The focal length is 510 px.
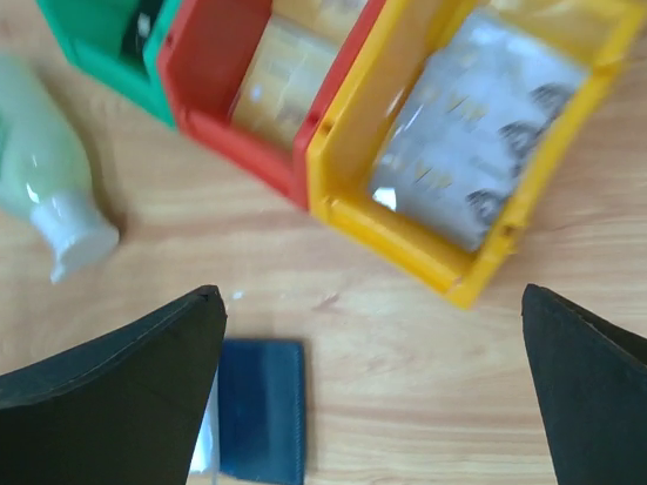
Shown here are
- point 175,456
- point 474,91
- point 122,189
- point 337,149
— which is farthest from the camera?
point 122,189

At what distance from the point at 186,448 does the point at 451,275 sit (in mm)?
199

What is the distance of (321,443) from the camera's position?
371mm

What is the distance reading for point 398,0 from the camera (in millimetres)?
266

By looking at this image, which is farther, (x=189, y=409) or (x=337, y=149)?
(x=337, y=149)

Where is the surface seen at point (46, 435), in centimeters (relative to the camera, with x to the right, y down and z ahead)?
(-3.9, 2.7, 7.4)

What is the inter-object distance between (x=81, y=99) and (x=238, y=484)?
0.351m

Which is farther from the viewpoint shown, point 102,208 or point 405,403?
point 102,208

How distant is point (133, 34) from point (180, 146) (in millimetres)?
101

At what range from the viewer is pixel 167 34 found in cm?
32.5

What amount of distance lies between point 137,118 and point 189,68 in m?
0.114

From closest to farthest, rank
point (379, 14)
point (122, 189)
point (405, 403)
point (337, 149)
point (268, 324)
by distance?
1. point (379, 14)
2. point (337, 149)
3. point (405, 403)
4. point (268, 324)
5. point (122, 189)

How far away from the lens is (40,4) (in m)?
0.375

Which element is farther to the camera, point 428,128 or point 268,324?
point 268,324

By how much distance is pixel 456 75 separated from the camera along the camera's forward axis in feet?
1.064

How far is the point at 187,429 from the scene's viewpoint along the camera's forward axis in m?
0.124

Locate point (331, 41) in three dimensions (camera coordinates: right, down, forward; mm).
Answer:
(6, -142, 356)

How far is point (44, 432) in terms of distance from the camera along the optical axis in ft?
0.242

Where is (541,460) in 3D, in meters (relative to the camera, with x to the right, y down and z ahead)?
(0.140, 0.140, 0.310)

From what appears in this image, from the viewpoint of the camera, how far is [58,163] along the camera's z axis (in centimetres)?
40.7

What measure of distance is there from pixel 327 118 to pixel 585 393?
216mm

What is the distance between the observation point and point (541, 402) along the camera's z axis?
12.6 cm

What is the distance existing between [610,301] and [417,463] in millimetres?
168
